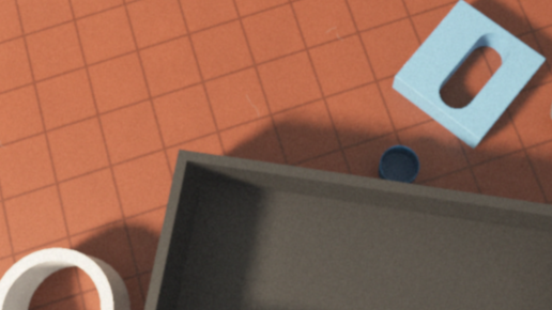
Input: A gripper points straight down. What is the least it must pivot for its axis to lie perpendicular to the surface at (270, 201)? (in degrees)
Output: 0°
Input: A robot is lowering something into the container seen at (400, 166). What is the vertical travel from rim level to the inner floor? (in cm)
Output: 2.1 cm
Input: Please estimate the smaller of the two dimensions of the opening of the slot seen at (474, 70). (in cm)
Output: 2.9 cm
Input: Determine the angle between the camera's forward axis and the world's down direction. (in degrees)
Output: 14°
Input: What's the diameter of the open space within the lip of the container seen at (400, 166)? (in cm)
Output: 3.0 cm
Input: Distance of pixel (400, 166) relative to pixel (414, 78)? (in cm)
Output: 7.3 cm
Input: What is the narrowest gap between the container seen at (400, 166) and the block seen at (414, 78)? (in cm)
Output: 4.0 cm
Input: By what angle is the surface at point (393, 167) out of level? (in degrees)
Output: 0°
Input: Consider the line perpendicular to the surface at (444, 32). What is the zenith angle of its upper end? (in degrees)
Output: 0°
